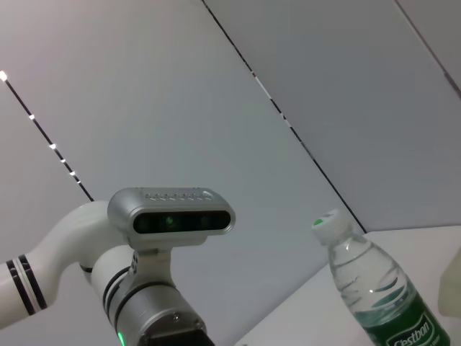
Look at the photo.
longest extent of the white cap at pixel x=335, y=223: 3.6 cm.
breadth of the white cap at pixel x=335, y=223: 2.3 cm.
